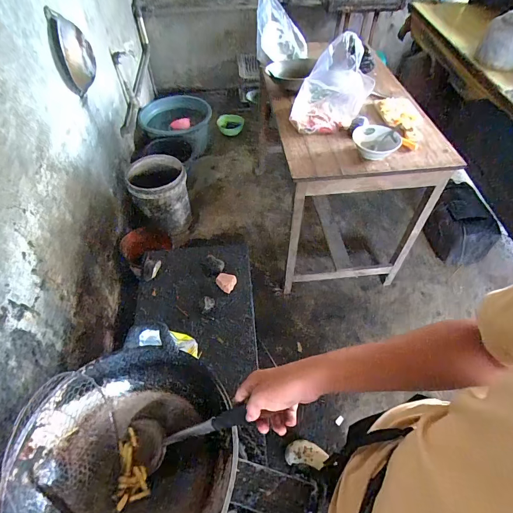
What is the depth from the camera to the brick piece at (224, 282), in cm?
115.6
